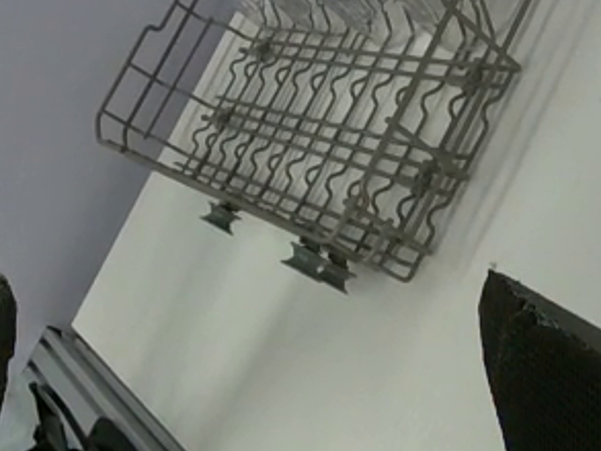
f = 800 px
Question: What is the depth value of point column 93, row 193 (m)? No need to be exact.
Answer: ~0.92 metres

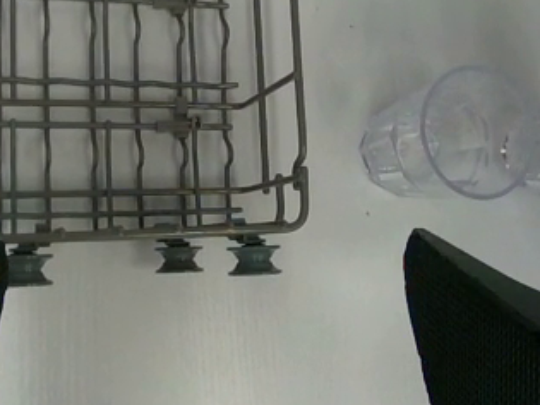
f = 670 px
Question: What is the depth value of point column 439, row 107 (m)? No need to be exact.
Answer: ~0.43 metres

